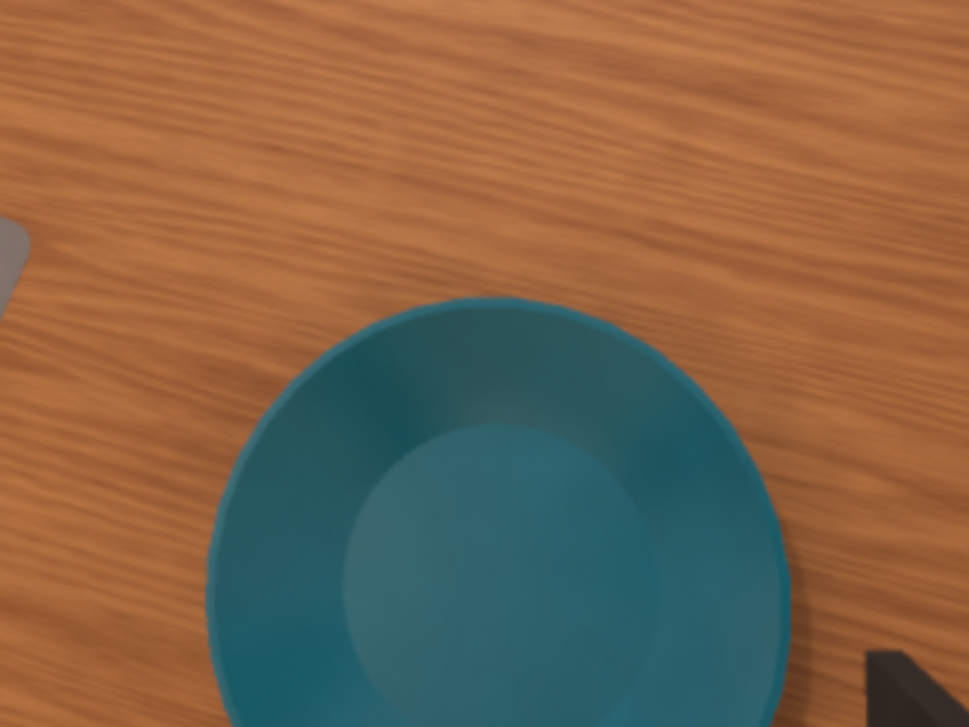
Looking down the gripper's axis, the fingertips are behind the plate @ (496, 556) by 10.1 in.
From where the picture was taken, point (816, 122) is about 16.6 in away.
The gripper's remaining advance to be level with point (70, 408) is 11.9 in.
